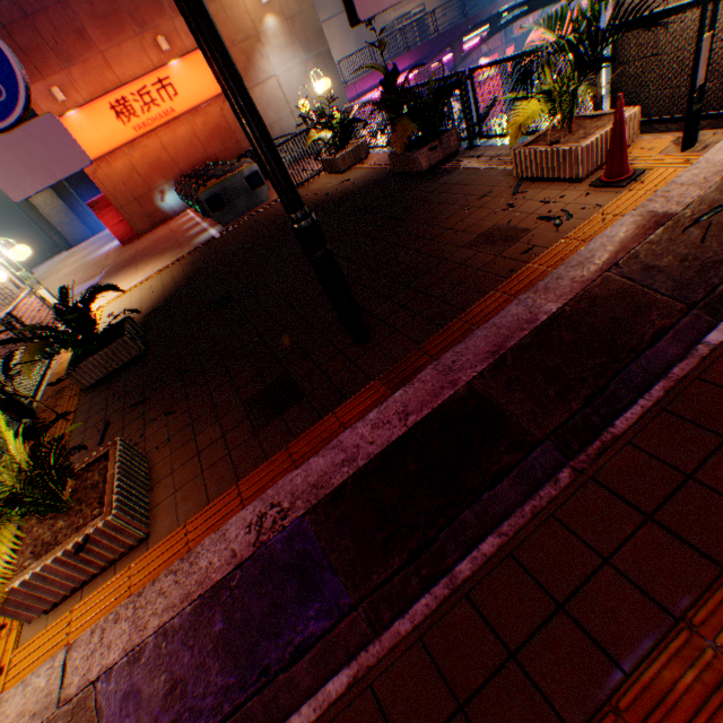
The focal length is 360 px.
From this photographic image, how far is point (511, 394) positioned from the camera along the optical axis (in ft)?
8.87

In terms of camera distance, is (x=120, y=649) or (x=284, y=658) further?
(x=120, y=649)

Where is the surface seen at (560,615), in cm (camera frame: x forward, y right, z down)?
(183, 101, 129)

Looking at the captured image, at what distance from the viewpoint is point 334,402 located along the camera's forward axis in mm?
3369

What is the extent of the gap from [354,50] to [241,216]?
41.0m

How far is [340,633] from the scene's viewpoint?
83.4 inches

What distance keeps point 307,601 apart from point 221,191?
1115cm

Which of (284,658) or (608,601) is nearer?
(608,601)

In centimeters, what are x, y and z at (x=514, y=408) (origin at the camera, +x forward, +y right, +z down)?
(264, 112, 34)

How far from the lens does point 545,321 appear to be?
301 cm

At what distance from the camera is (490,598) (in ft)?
6.54

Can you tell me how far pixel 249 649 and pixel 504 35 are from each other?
3434 cm

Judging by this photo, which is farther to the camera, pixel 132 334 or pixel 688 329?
pixel 132 334

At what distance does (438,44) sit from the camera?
76.9ft

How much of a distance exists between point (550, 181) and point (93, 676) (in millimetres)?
6599

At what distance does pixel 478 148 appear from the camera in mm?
6988

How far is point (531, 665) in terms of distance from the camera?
5.71 feet

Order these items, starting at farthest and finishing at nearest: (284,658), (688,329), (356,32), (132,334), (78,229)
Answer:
(356,32) > (78,229) > (132,334) > (688,329) > (284,658)

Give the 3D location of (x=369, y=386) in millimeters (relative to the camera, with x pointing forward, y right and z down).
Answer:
(3316, 78, 233)

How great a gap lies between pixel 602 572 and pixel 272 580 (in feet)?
6.34

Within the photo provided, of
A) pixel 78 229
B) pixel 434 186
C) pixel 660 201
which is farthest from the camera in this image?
pixel 78 229

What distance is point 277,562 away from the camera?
2.43 m

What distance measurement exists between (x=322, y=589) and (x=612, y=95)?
6685 mm
